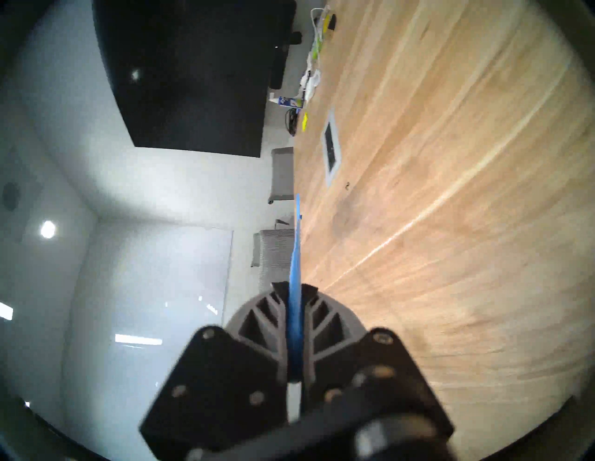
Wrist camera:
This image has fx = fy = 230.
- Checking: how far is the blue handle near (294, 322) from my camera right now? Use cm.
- Approximately 10.2 centimetres.
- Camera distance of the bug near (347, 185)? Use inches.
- Maybe 20.5 inches.
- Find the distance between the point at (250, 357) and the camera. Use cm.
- That's 6.8 centimetres.
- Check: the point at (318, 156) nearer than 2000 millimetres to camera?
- yep
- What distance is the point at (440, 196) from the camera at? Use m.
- Around 0.249 metres.
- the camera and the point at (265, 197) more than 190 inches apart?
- nope
